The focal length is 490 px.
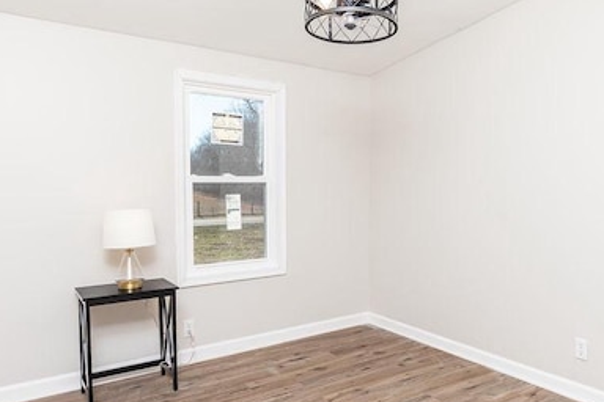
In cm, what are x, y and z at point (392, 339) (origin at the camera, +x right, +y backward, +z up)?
(78, -402, -118)

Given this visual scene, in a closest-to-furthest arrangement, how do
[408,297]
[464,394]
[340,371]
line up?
[464,394] → [340,371] → [408,297]

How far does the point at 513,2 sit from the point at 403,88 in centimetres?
122

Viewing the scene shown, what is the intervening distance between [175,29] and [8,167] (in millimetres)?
1330

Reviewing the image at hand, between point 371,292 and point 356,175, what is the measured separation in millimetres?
1121

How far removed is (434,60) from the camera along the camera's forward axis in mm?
3721

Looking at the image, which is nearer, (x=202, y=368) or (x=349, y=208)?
(x=202, y=368)

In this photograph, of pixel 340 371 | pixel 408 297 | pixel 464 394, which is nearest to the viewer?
pixel 464 394

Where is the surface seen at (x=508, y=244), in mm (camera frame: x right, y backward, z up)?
(1404, -3125, -294)

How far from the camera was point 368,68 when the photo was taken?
4272 millimetres

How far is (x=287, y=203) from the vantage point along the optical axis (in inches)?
163

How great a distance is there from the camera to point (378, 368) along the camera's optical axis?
135 inches

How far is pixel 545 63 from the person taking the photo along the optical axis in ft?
9.37

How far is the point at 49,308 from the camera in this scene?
3292mm

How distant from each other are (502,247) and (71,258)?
112 inches

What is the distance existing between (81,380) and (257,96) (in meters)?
2.37

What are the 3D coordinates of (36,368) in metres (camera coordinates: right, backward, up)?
(-1.62, -3.27, -1.04)

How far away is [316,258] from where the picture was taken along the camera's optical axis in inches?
169

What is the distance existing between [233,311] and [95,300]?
1.14 m

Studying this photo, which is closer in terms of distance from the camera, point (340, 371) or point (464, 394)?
point (464, 394)

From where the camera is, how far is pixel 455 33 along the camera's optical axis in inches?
139

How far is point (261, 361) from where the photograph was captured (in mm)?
3668
